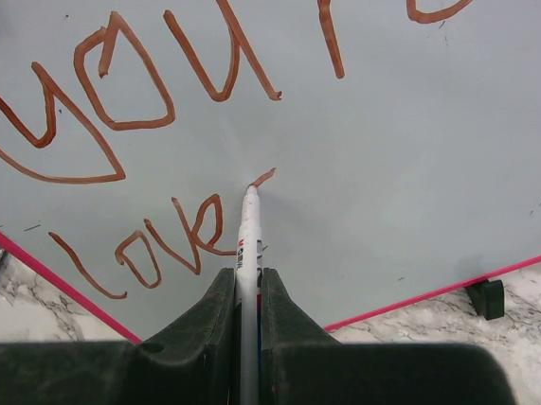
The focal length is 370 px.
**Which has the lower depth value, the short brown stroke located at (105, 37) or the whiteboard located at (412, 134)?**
the short brown stroke

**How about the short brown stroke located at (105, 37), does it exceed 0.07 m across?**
no

